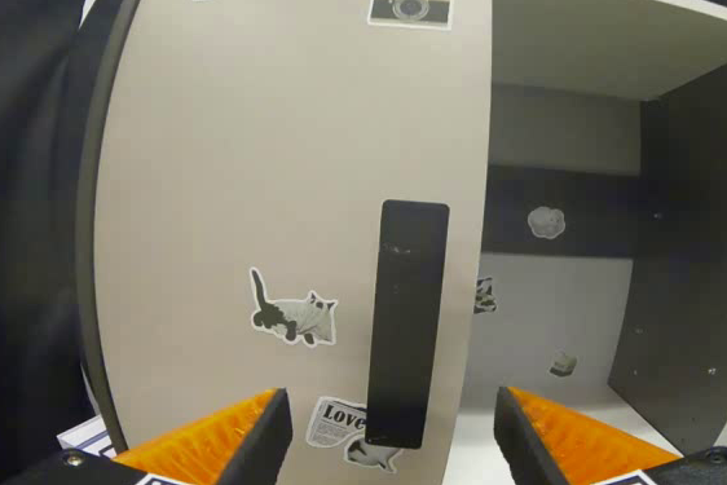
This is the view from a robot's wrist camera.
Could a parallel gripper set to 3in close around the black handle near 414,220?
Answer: Yes
